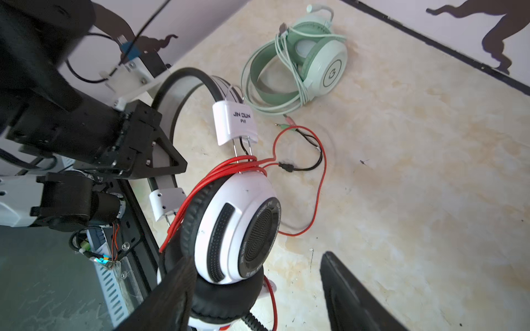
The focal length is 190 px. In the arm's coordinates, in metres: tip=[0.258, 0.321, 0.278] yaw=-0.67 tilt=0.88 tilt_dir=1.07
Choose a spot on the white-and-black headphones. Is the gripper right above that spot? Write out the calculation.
White-and-black headphones: at (229, 229)
Spot straight below the gripper: (284, 246)
Offset right in the picture ≈ -0.026 m
Offset up in the picture ≈ 0.017 m
Picture right, in the arm's axes = (cos(yaw), sin(yaw)) = (cos(-0.67), sin(-0.67)) = (0.784, -0.621)
Picture up, in the arm's axes = (-sin(yaw), cos(yaw)) = (0.621, 0.784)
Move = offset right · picture right + offset up · picture up = -0.026 · (0.784, -0.621) + 0.017 · (0.621, 0.784) = (-0.010, 0.029) m
Goal = tip + move = (0.258, 0.321) + (-0.010, 0.029) = (0.248, 0.350) m
Distance to move = √((-0.010)² + 0.029²) = 0.031 m
Lined up (within 0.02 m)? 0.031 ≥ 0.02, so no
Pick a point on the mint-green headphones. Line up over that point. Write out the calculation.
Mint-green headphones: at (312, 62)
Spot straight below the gripper: (284, 246)
Offset right in the picture ≈ 0.075 m
Offset up in the picture ≈ 0.293 m
Picture right, in the arm's axes = (cos(yaw), sin(yaw)) = (cos(-0.67), sin(-0.67)) = (0.784, -0.621)
Picture up, in the arm's axes = (-sin(yaw), cos(yaw)) = (0.621, 0.784)
Move = offset right · picture right + offset up · picture up = 0.075 · (0.784, -0.621) + 0.293 · (0.621, 0.784) = (0.241, 0.183) m
Goal = tip + move = (0.258, 0.321) + (0.241, 0.183) = (0.499, 0.504) m
Distance to move = √(0.241² + 0.183²) = 0.303 m
Lined up to begin with (within 0.02 m)? 0.303 ≥ 0.02, so no
